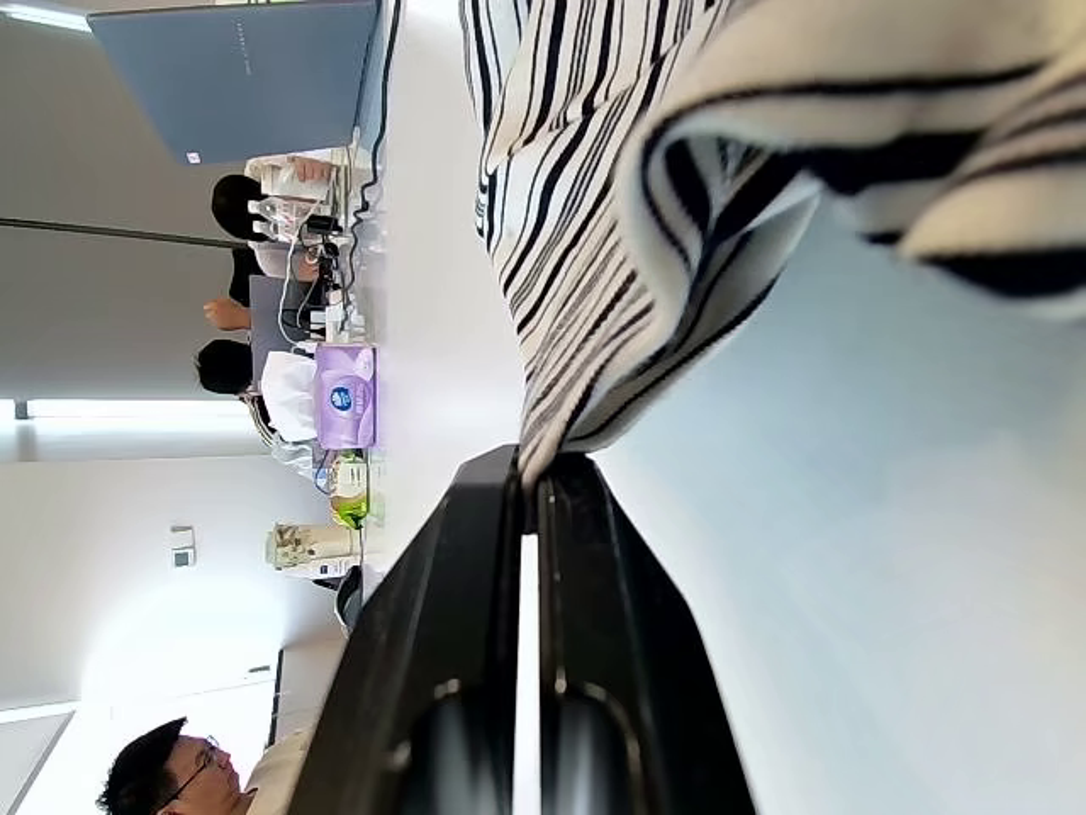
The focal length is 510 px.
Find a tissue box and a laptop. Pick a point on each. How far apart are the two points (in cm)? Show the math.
Tissue box: pixel (345, 382), depth ≈ 64.0 cm
Laptop: pixel (235, 84), depth ≈ 52.7 cm
Gap in the image plane ≈ 30.4 cm
Depth gap = 64.0 - 52.7 = 11.3 cm
Total distance = √(gap in the image plane² + depth gap²) = √(30.4² + 11.3²) = 32.4 cm
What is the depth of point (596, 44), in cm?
13.2
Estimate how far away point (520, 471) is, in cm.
8.1
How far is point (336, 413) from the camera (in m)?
0.645
